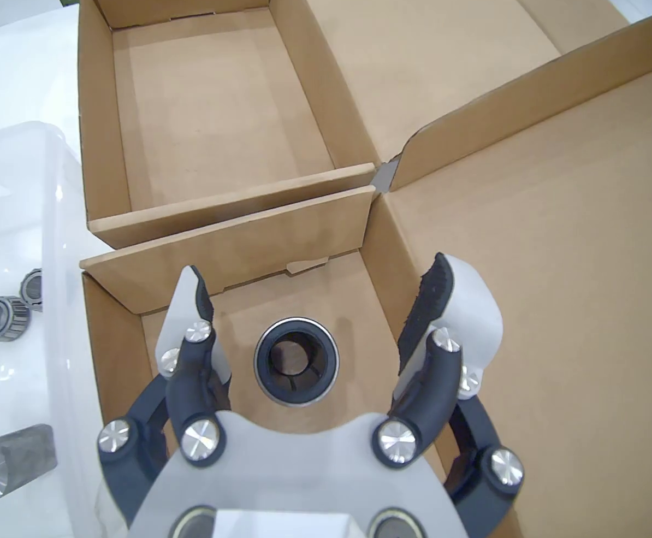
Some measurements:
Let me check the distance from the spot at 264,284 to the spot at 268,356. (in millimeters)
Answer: 84 millimetres
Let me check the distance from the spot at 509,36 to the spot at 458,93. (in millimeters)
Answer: 87 millimetres
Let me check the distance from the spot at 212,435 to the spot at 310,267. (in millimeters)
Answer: 174 millimetres
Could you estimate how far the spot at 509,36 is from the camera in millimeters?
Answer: 221 millimetres
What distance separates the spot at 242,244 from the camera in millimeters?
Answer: 185 millimetres
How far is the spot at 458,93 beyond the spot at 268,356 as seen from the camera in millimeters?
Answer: 57 millimetres
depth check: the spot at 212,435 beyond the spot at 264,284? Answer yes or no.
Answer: no
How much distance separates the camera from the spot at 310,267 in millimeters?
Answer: 227 millimetres
